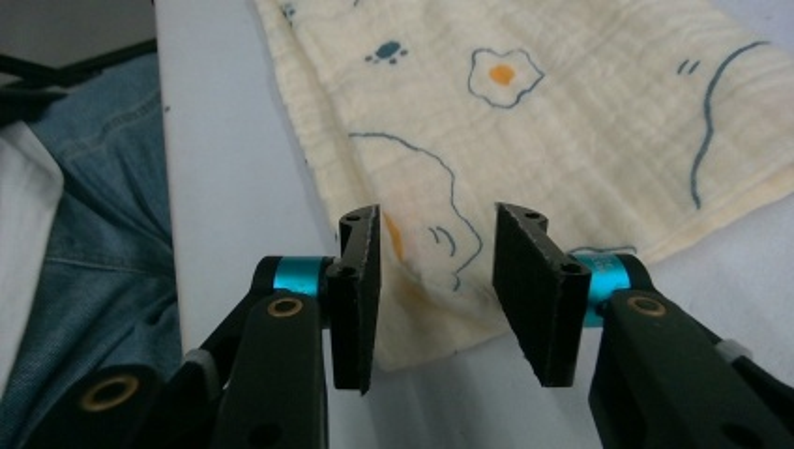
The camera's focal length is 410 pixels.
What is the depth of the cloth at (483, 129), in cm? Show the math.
Physical size ≈ 16.5 cm
Opposite edges: (317, 190), (754, 32)
Size in the image = √((754 - 317)² + (190 - 32)²) = 465 px
Depth = focal length × physical size / size in the image = 410 × 16.5 / 465 = 14.5 cm
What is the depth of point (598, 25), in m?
0.158
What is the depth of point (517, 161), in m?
0.133
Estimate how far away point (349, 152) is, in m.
0.147
